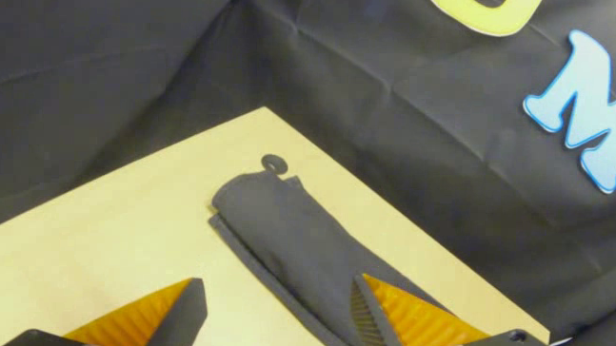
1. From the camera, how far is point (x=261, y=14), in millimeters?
Approximately 762 mm.
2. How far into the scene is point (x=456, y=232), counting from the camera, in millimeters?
Approximately 735 mm.
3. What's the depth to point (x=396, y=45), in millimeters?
Approximately 628 mm.
